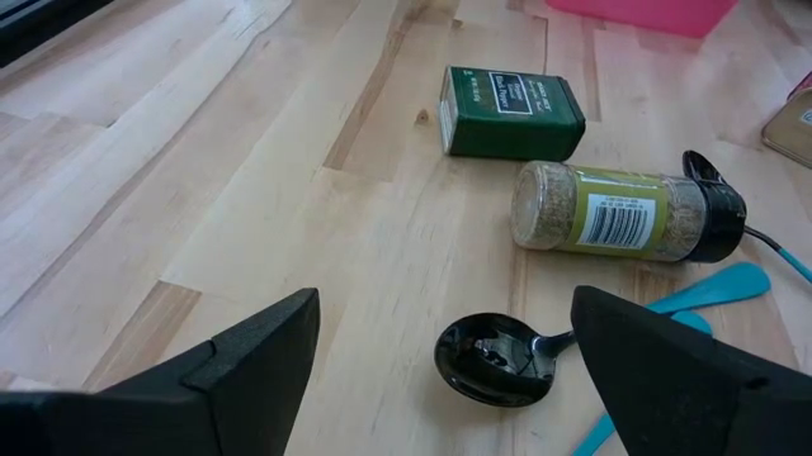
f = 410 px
(1) Want the herb jar farther from the image centre? Push it from which side, right or left?
Solution: left
(2) Sliding the camera sideways to centre the herb jar, which way should it move, right or left?
Solution: right
